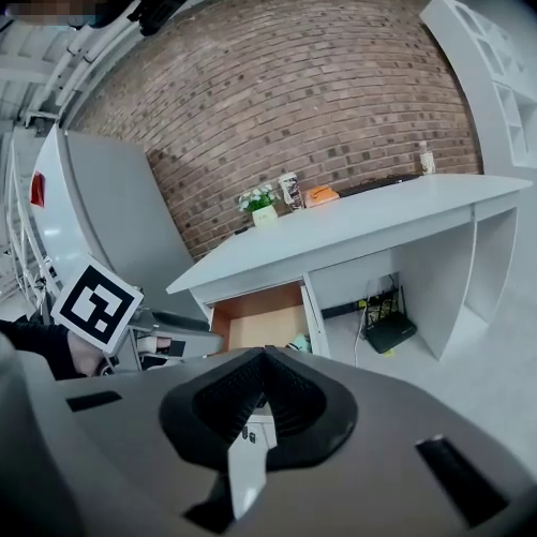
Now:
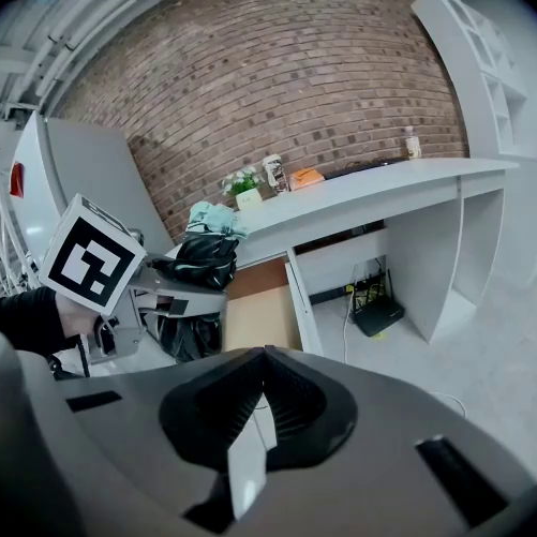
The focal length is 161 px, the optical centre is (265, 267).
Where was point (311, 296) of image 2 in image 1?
[323, 311]
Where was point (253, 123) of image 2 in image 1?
[269, 141]
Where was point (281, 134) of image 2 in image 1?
[297, 151]
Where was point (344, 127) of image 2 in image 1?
[359, 143]
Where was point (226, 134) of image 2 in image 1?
[243, 151]
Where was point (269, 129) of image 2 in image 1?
[285, 146]
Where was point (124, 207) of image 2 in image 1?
[144, 220]
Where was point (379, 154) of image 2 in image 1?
[394, 171]
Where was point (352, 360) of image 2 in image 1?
hidden
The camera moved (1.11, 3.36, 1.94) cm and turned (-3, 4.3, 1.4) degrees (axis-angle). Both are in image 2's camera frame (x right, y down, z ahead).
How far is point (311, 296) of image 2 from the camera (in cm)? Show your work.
Match in image 1: (323, 311)
Lens distortion: small
Corrected for the turn = (323, 311) rotated by (3, -4.3, -1.4) degrees = (310, 300)
Disparity in y = 300 - 296 = 4 px, too small to triangulate
Depth ≈ 100.4 cm
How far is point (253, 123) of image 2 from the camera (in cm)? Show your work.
Match in image 1: (269, 141)
Lens distortion: too large to triangulate
Depth ≈ 63.0 cm
